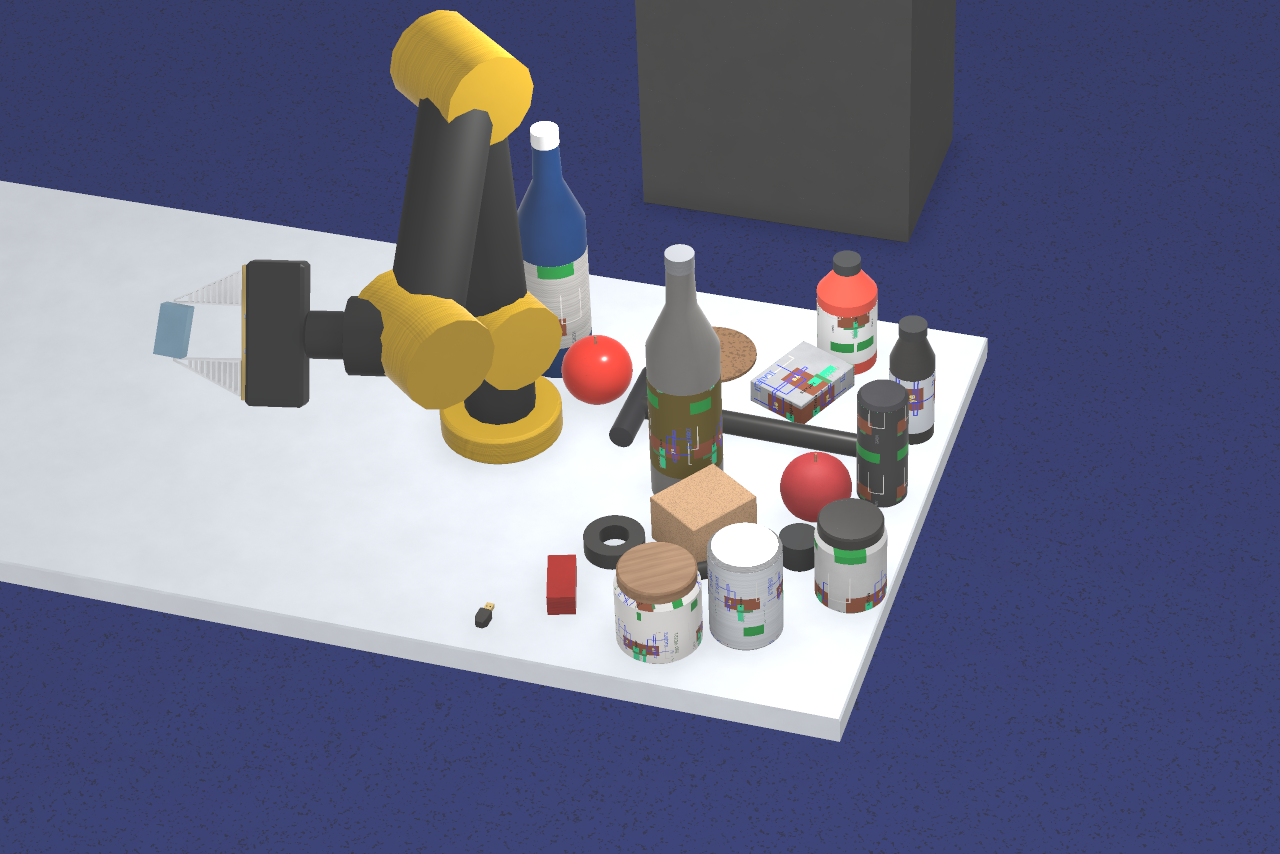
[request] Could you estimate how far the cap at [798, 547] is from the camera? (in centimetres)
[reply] 353 centimetres
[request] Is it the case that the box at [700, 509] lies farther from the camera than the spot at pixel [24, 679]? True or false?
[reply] false
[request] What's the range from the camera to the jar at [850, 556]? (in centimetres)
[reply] 344 centimetres
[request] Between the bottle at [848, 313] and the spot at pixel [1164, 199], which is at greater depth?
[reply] the spot at pixel [1164, 199]
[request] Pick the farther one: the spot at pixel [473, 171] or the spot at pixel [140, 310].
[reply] the spot at pixel [140, 310]
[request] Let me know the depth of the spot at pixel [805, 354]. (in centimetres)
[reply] 378 centimetres
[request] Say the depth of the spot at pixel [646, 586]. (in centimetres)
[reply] 339 centimetres
